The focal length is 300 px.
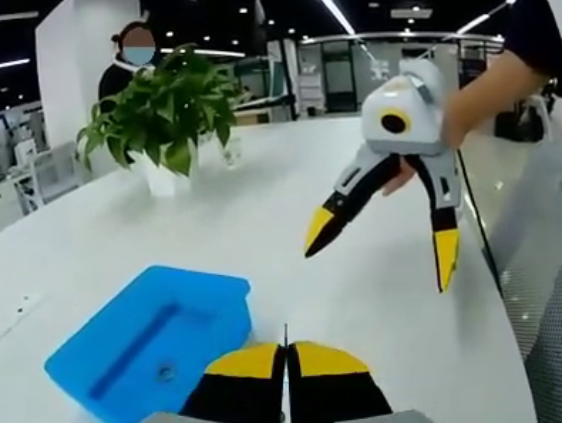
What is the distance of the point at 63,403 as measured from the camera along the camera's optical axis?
0.176 m

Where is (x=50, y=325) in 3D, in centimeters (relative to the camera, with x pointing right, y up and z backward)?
(-29.1, -14.5, -27.6)

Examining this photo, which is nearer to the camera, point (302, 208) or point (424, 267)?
point (424, 267)

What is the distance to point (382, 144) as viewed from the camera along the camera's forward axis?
269 millimetres

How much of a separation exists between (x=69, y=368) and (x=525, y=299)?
43.7 centimetres

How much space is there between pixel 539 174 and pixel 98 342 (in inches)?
19.15

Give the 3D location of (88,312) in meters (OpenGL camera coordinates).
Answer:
(-0.239, -0.126, -0.304)

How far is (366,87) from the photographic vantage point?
519.0cm

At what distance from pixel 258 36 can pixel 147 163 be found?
1.499 meters

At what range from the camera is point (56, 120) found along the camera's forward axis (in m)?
2.696

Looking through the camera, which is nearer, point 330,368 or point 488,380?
point 330,368

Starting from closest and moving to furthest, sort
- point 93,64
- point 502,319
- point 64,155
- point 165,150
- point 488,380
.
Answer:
point 488,380
point 502,319
point 165,150
point 64,155
point 93,64

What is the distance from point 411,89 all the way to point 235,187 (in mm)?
511

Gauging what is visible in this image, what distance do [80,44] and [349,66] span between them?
4.524m

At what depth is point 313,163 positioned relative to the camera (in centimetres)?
79.9

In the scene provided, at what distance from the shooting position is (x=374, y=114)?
247 mm

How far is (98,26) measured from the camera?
2.421m

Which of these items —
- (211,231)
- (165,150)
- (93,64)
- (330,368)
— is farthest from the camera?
(93,64)

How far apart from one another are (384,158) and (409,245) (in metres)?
0.145

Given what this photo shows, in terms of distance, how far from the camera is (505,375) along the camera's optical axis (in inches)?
6.36

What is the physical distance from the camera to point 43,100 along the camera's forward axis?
2663mm

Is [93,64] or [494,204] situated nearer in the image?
[494,204]

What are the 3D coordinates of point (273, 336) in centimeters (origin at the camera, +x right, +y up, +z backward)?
(-0.7, -11.5, -25.9)
